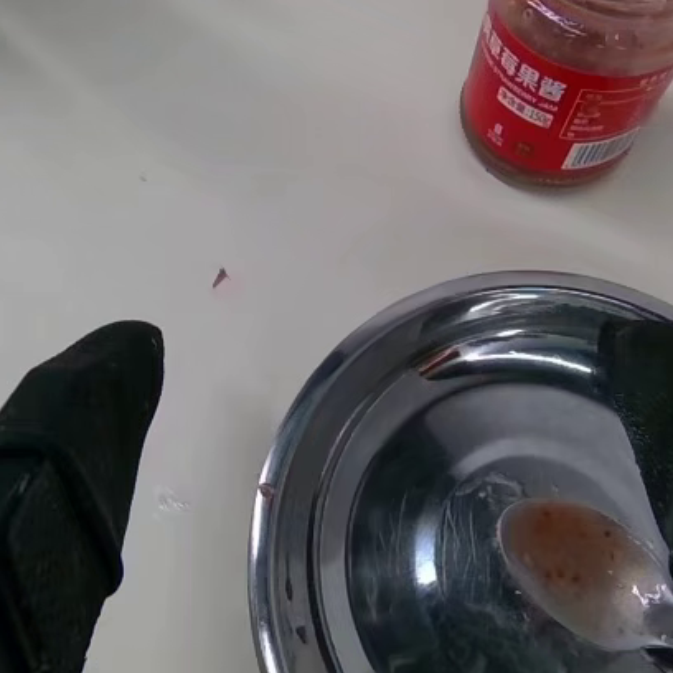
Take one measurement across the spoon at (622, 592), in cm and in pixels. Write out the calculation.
Real size: about 2.7 cm
Edge pixels: (583, 637), (655, 557)
Size in pixels = sqrt((655 - 583)^2 + (637 - 557)^2) = 108 px
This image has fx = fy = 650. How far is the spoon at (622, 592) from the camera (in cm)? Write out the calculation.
Depth = focal length * real size / size in pixels = 650 * 2.7 / 108 = 16.3 cm
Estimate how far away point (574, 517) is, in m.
0.166
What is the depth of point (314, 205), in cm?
21.3
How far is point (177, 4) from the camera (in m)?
0.252
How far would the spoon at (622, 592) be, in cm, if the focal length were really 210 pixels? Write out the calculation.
Depth = focal length * real size / size in pixels = 210 * 2.7 / 108 = 5.2 cm
